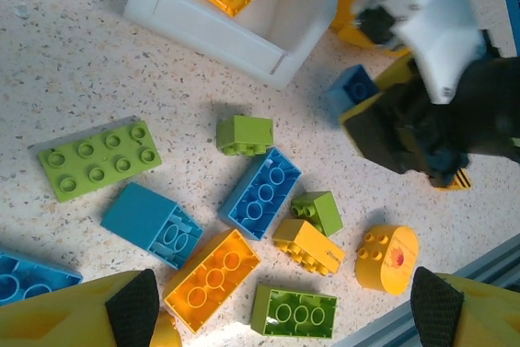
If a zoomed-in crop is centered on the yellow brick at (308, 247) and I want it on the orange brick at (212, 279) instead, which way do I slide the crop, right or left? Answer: left
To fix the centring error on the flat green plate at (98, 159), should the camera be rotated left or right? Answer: left
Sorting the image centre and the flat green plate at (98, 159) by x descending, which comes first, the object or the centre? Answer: the centre
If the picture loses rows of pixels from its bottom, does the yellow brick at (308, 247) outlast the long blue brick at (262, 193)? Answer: no
